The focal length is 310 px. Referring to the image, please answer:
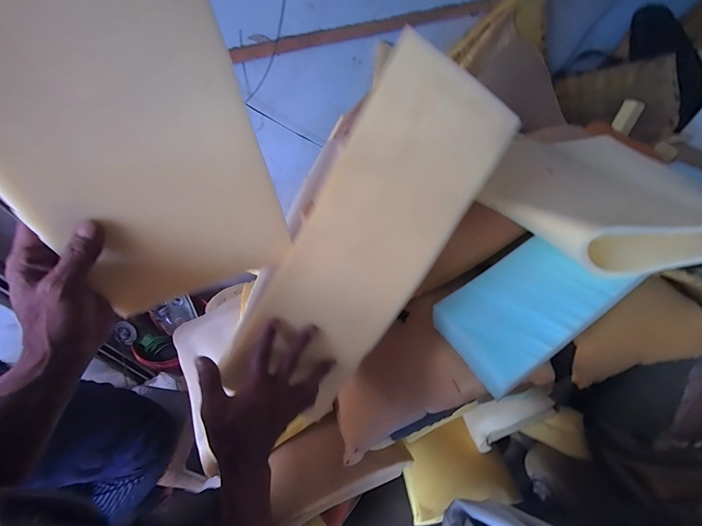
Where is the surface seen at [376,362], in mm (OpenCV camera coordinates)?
(54, 213, 655)

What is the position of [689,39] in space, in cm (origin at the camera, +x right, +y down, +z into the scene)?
(154.5, -102.1, 140.0)

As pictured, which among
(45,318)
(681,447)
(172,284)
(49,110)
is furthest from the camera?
(681,447)

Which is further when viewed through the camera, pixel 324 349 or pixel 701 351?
pixel 701 351

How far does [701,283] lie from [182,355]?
1.20 metres

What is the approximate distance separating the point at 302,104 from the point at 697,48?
1.93 meters

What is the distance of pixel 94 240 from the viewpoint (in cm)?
27.6

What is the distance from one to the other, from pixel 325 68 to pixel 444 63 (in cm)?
76.7

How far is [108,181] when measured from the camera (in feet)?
0.91

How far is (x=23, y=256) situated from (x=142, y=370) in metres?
1.29

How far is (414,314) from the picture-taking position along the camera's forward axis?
65.0 cm

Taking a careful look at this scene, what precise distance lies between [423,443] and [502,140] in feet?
2.16

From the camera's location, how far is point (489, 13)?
111.8cm

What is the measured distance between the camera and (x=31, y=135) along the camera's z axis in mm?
217

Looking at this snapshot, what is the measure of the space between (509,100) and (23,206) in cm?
151.9

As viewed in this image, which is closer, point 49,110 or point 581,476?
point 49,110

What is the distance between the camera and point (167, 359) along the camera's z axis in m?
1.12

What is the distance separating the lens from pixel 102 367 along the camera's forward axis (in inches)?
45.48

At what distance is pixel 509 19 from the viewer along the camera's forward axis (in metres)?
1.09

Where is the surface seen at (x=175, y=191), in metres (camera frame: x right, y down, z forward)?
(-0.183, -0.075, 0.320)

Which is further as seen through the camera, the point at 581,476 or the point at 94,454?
the point at 94,454

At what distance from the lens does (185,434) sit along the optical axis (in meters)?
1.06

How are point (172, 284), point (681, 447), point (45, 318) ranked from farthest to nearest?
point (681, 447) > point (172, 284) > point (45, 318)
